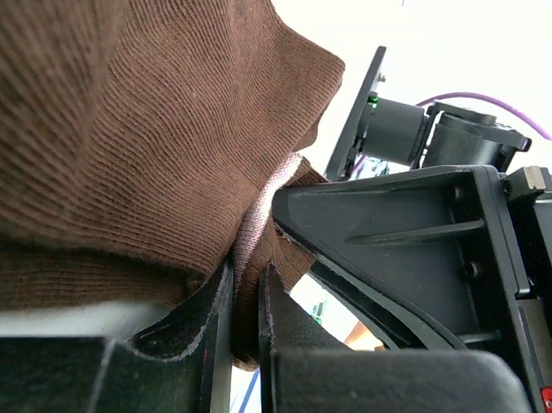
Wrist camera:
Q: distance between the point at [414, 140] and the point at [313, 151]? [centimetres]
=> 15.6 cm
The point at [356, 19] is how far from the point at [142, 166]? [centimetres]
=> 25.8 cm
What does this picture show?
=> It shows a close-up of a black robotic gripper holding a piece of brown ribbed fabric against a bright white background.
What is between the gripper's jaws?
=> A fold of brown ribbed fabric is between the gripper's black jaws.
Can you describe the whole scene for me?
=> A black gripper is closed around part of a brown, ribbed knit fabric item that fills much of the left side of the view. A lighter pinkish strip shows along the fabric near the jaws. Behind it is a bright white background, with another black mechanical device and a purple cable at the upper right.
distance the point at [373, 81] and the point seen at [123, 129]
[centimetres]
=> 38.2 cm
